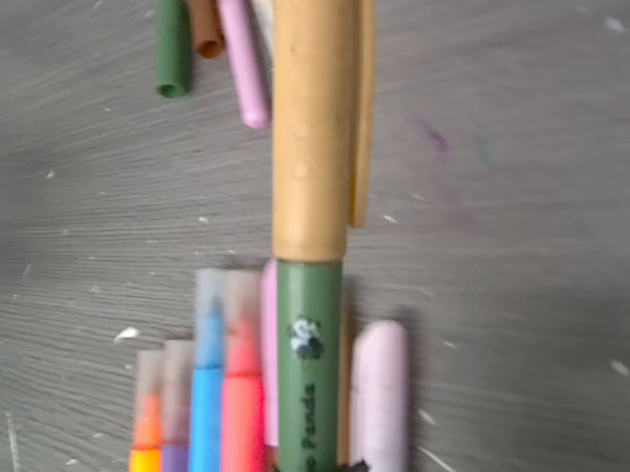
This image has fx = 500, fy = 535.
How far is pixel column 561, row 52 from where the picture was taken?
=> Roughly 5.6 in.
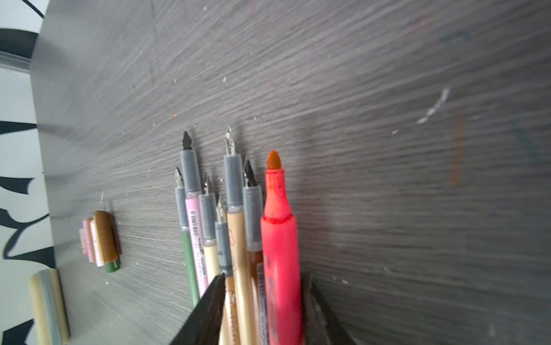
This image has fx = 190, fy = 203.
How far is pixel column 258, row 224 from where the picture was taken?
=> Roughly 3.9 in.
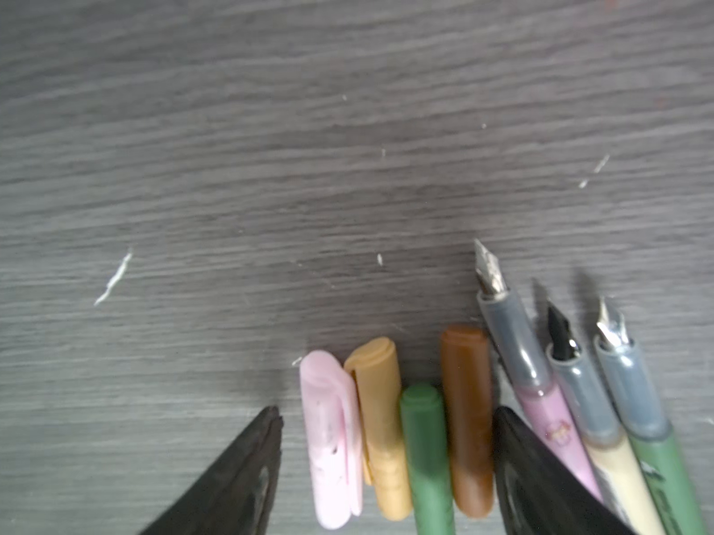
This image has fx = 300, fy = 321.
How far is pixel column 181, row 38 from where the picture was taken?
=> Roughly 3.0 in.
